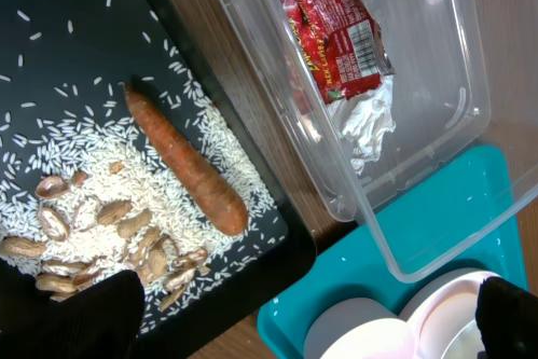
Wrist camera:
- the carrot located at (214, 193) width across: 2.0 centimetres
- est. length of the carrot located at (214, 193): 12.4 centimetres
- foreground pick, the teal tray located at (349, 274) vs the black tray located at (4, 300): The black tray
